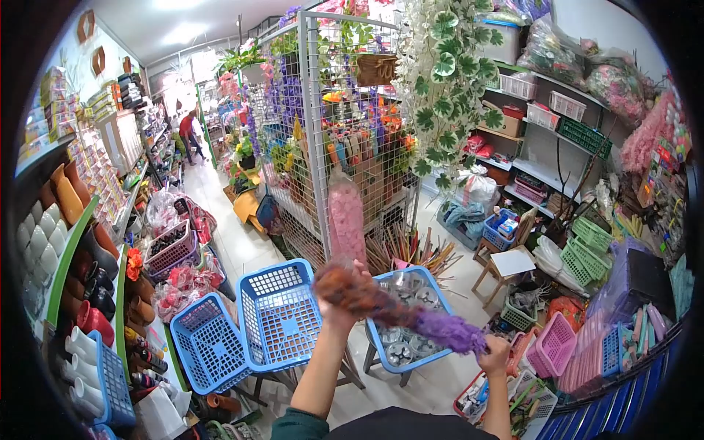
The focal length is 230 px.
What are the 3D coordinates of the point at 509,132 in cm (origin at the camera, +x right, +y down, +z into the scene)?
(148.4, -83.6, 170.1)

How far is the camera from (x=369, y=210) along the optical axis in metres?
1.29

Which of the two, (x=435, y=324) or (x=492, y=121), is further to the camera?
(x=492, y=121)

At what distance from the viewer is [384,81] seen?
82.1cm

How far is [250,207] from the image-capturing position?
7.256 feet

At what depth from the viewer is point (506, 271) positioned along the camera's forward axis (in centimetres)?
128.1

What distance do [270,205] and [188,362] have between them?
51.44 inches

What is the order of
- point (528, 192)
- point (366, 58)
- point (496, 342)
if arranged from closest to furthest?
1. point (496, 342)
2. point (366, 58)
3. point (528, 192)

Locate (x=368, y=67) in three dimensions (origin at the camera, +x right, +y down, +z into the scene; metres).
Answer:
(0.043, -0.585, 0.733)

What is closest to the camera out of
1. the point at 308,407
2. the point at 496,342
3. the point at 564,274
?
the point at 308,407

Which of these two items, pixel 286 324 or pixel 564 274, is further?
pixel 564 274

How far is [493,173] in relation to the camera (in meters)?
2.04

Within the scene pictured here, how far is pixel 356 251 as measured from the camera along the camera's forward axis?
1056mm

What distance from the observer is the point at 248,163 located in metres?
2.04

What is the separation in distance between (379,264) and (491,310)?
1103 millimetres

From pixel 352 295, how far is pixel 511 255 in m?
1.61

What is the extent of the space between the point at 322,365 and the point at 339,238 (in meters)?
0.68

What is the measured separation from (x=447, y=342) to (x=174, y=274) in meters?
1.34

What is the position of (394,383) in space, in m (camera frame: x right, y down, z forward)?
(0.241, 1.056, 1.135)

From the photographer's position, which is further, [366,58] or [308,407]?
[366,58]

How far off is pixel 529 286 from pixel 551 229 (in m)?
0.70

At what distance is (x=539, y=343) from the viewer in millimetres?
784

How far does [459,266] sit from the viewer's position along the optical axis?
198.7 cm
